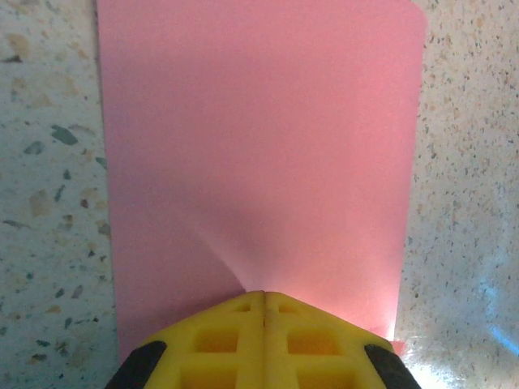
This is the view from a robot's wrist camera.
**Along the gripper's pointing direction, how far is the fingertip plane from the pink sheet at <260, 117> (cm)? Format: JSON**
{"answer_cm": 2.1}

